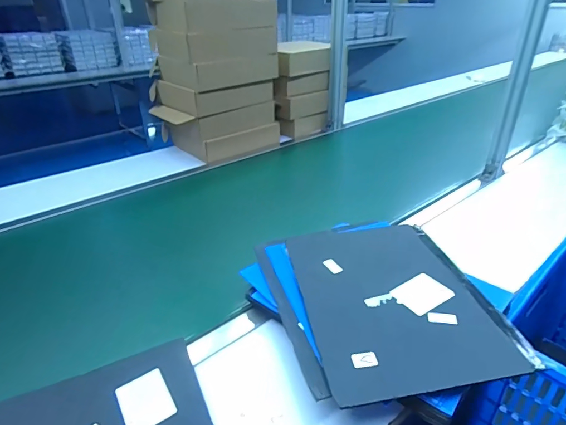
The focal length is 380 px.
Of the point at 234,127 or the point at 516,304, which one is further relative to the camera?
the point at 234,127

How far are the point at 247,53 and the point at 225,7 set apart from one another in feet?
0.516

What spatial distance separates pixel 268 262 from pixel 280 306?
0.121 metres

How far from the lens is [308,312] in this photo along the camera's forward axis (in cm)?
58.5

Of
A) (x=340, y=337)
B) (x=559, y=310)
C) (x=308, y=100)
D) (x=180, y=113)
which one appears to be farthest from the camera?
(x=308, y=100)

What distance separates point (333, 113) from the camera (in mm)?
1585

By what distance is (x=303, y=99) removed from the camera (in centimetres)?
149.1

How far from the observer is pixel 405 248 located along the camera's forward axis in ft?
2.317

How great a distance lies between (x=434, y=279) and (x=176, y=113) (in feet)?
3.272

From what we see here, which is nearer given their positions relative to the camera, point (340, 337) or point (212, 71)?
point (340, 337)

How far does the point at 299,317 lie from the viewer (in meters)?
0.584

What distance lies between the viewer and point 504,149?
1104 millimetres

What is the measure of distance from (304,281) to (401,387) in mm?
232

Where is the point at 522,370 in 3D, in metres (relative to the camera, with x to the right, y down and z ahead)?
(0.296, 0.195, 0.468)

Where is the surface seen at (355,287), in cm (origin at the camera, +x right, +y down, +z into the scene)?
(11.9, 12.2, 62.2)

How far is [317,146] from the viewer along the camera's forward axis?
1.558 metres

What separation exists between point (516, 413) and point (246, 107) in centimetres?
113.6

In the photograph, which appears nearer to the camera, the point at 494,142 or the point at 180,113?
the point at 494,142

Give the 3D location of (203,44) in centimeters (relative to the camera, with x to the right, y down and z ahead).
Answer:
(-24.0, -50.8, 114.7)

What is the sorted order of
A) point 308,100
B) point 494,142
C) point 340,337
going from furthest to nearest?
point 308,100 > point 494,142 > point 340,337

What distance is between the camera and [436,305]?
575 millimetres

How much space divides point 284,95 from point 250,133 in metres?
0.200

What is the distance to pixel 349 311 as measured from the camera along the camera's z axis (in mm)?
579
